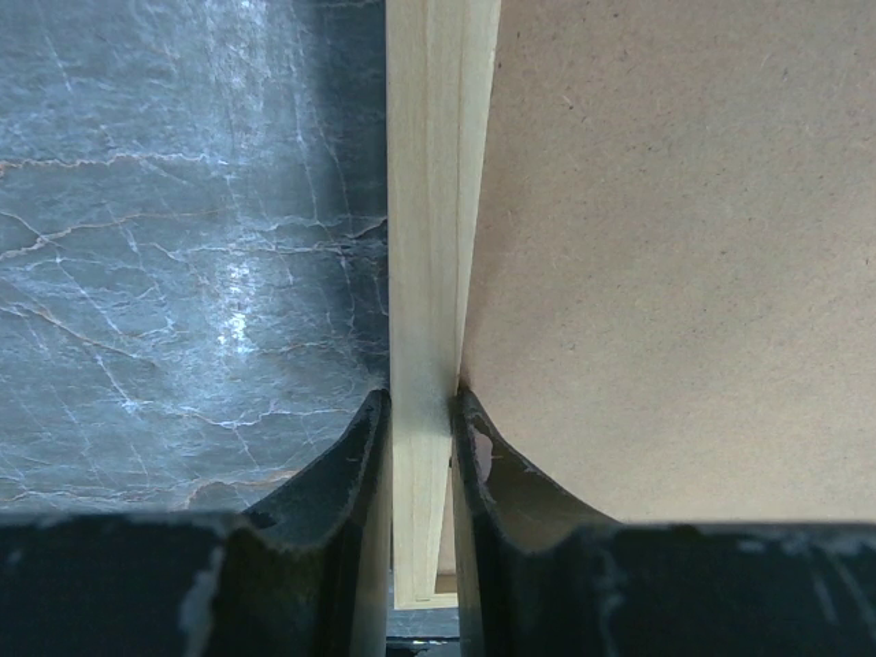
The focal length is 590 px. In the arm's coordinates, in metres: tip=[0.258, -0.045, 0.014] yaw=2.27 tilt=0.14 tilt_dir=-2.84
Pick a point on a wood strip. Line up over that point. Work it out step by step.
Wood strip: pixel (440, 30)
Going straight down, the gripper lands at: (423, 403)
Error right in the picture: about 0.004 m
Error up in the picture: about 0.088 m
Picture right, in the arm's axes = (cos(yaw), sin(yaw)) = (cos(2.27), sin(2.27)) = (-0.644, 0.765)
Picture up, in the arm's axes = (-sin(yaw), cos(yaw)) = (-0.765, -0.644)
Move = error right * picture right + error up * picture up = 0.004 * (-0.644, 0.765) + 0.088 * (-0.765, -0.644) = (-0.070, -0.054) m
Target = tip + move = (0.258, -0.045) + (-0.070, -0.054) = (0.188, -0.099) m
Length of the move = sqrt((-0.070)^2 + (-0.054)^2) = 0.088 m
Lined up to begin with (within 0.02 m)? 0.088 >= 0.02, so no
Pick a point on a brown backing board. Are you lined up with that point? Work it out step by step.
Brown backing board: pixel (734, 359)
Going straight down, the gripper lands at: (423, 403)
Error right in the picture: about 0.080 m
Error up in the picture: about 0.007 m
Picture right, in the arm's axes = (cos(yaw), sin(yaw)) = (cos(2.27), sin(2.27)) = (-0.644, 0.765)
Picture up, in the arm's axes = (-sin(yaw), cos(yaw)) = (-0.765, -0.644)
Move = error right * picture right + error up * picture up = 0.080 * (-0.644, 0.765) + 0.007 * (-0.765, -0.644) = (-0.057, 0.057) m
Target = tip + move = (0.258, -0.045) + (-0.057, 0.057) = (0.201, 0.012) m
Length of the move = sqrt((-0.057)^2 + 0.057^2) = 0.081 m
Lined up (within 0.02 m)? 0.081 >= 0.02, so no
